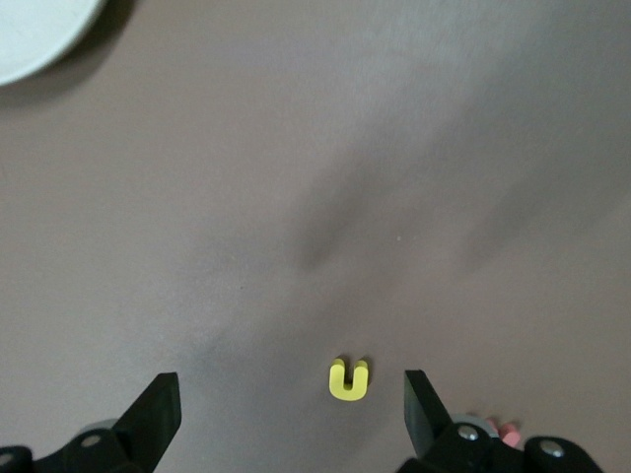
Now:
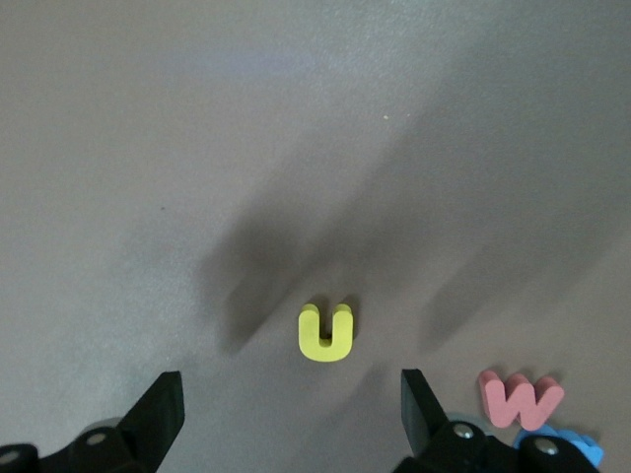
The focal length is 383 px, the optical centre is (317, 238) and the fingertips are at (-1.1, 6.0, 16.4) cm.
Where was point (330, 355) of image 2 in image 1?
[351, 395]
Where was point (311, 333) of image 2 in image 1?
[338, 380]
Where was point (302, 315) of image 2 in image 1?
[332, 367]
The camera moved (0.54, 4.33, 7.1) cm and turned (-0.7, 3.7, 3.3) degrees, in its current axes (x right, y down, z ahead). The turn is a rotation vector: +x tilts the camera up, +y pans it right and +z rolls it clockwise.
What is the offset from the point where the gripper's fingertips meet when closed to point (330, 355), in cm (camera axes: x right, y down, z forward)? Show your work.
Same point in image 1: (351, 395)
Lens distortion: small, but the point shifts too little to triangulate reliably
Estimated depth ≈ 16.8 cm
Right of the camera = (x − centre x) × depth ÷ focal length = (330 − 317) × 16.8 ÷ 383 = 0.6 cm
Down from the camera = (y − centre y) × depth ÷ focal length = (355 − 238) × 16.8 ÷ 383 = 5.1 cm
Offset = (right, down, depth) − fingertips = (0.6, 5.1, 16.8) − (-1.1, 6.0, 16.4) = (1.7, -0.9, 0.4) cm
Between the fingers? yes
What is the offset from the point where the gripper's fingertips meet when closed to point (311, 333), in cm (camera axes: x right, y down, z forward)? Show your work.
Same point in image 1: (338, 380)
Lens distortion: small
Without the rotation = (338, 380) rotated by (0.7, -3.7, -3.3) degrees = (321, 374)
Disparity in y = 374 − 333 = 41 px
Pixels from centre = 374 − 238 = 136 px
Depth = (focal length × move down − pixels from centre × move ahead) ÷ disparity = (383 × 4.33 − 136 × 7.1) ÷ 41 = (1658.39 − 965.6) ÷ 41 = 692.79 ÷ 41 = 16.9 cm
Right of the camera = (x − centre x) × depth ÷ focal length = (311 − 317) × 16.9 ÷ 383 = -0.3 cm
Down from the camera = (y − centre y) × depth ÷ focal length = (333 − 238) × 16.9 ÷ 383 = 4.2 cm
Offset = (right, down, depth) − fingertips = (-0.3, 4.2, 16.9) − (-1.1, 6.0, 16.4) = (0.8, -1.8, 0.5) cm
Between the fingers? maybe
